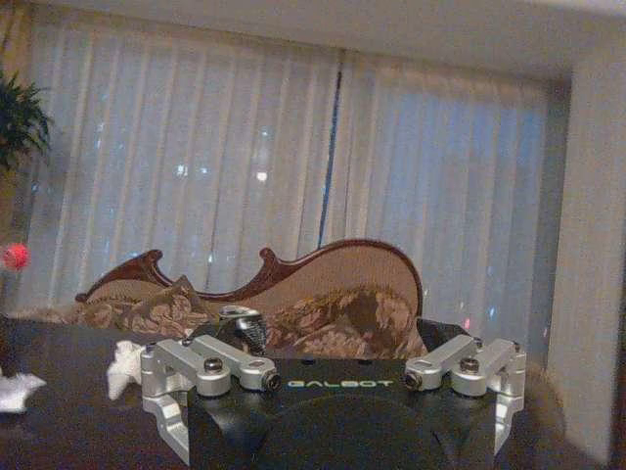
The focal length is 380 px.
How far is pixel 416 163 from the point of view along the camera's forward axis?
2.673 meters

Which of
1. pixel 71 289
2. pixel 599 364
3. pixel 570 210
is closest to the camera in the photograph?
pixel 599 364

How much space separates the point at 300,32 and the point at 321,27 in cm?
16.3

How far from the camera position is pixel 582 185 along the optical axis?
2.032 meters

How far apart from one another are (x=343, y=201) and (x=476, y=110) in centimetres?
117.0

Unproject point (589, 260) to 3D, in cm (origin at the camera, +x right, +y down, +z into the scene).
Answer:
(142.1, 11.9, 192.1)

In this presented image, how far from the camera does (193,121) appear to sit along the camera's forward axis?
2.577 m

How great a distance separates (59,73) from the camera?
2.551 metres

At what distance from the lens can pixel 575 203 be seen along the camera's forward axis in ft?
6.787

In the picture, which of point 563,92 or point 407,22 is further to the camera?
point 563,92

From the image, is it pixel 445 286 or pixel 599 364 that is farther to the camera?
pixel 445 286

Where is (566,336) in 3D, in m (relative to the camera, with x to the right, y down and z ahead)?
(1.371, 0.525, 2.015)

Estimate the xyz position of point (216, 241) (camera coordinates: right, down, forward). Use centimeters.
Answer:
(-61.7, 2.6, 256.6)

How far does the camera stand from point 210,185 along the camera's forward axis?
101.09 inches

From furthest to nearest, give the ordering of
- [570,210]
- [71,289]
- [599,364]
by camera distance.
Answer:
[71,289] > [570,210] > [599,364]

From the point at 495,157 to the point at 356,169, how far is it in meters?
1.002

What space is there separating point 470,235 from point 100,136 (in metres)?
2.611

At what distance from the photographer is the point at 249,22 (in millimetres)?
2305

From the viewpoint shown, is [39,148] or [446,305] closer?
[39,148]

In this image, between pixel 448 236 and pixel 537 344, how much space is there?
0.954 metres

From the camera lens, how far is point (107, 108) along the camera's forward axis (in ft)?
8.395

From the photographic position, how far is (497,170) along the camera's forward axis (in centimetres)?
269.5

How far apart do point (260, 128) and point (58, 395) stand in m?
2.375
